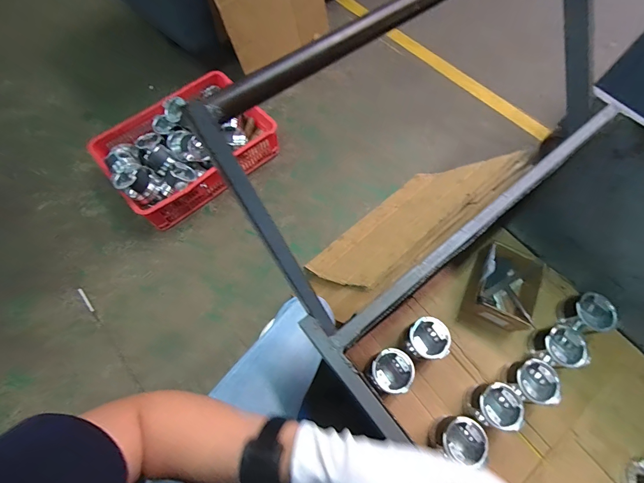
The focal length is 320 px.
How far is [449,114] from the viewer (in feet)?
4.780

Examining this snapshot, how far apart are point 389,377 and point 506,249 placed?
1.552 feet

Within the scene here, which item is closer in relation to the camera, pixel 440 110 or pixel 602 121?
pixel 602 121

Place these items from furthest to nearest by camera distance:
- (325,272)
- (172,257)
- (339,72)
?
(339,72), (172,257), (325,272)

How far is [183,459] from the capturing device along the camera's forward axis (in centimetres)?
28.7

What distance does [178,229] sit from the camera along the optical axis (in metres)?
1.266

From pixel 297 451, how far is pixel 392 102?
4.830 ft

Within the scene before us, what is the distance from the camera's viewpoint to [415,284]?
481mm

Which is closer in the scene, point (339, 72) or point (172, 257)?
point (172, 257)

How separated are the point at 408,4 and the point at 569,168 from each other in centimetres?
59.5

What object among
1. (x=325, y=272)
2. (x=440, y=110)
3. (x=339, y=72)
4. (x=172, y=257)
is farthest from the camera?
(x=339, y=72)

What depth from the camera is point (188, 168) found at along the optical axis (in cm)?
122.7

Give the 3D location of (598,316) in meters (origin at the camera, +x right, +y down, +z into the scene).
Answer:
(0.721, 0.196, 0.845)

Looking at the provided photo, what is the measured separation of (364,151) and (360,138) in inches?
2.39

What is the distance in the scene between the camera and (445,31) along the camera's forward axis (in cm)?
138.3

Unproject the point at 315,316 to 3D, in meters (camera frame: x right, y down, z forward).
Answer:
(-0.010, 0.106, 0.457)

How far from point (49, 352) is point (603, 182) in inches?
64.96

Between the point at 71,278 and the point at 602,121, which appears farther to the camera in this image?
the point at 71,278

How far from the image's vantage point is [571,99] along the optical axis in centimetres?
65.3

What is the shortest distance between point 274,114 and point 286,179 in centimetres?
40.5

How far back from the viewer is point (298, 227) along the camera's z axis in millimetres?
1297

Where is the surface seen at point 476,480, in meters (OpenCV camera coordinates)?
(0.114, 0.176, 0.239)

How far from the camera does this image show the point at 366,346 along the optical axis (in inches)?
34.34
